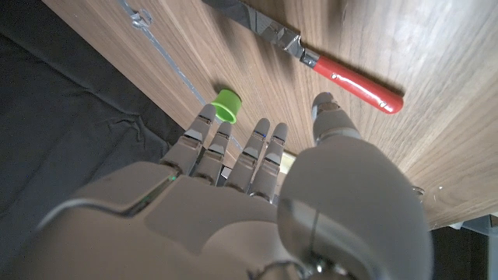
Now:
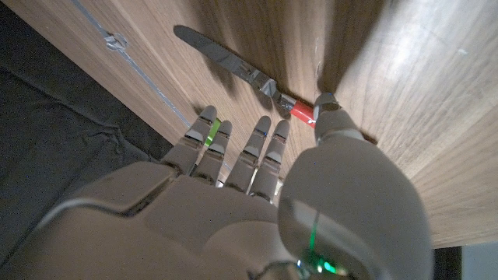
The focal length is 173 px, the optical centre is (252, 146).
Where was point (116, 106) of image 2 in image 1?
[136, 94]
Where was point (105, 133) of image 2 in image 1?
[127, 120]
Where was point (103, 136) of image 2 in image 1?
[125, 123]
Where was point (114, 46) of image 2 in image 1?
[139, 24]
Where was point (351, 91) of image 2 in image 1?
[379, 33]
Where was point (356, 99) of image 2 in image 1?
[384, 43]
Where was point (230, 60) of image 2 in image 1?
[256, 20]
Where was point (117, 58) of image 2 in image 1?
[139, 39]
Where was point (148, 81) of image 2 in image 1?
[168, 60]
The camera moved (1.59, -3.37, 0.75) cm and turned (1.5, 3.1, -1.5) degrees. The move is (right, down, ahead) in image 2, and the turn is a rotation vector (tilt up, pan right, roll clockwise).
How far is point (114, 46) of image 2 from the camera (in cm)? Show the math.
In image 1: (139, 24)
Lens distortion: small, but non-square pixels can throw off triangulation
Depth by eye ≈ 23.0 cm
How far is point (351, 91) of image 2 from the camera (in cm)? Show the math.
In image 1: (379, 33)
Lens distortion: small, but non-square pixels can throw off triangulation
Depth by eye ≈ 13.1 cm
